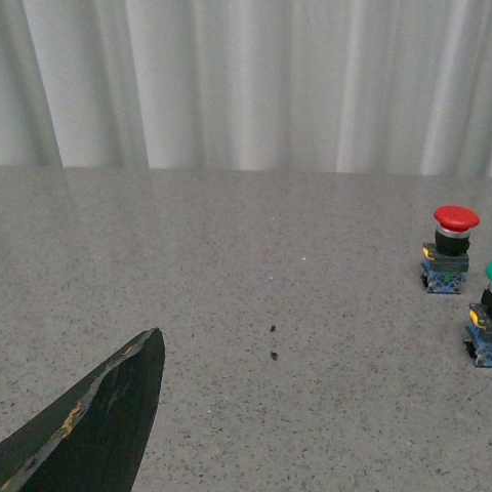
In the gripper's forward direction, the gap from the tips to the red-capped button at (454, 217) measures 24 centimetres.
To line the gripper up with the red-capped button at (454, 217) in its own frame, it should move 13 centimetres right and 8 centimetres down.
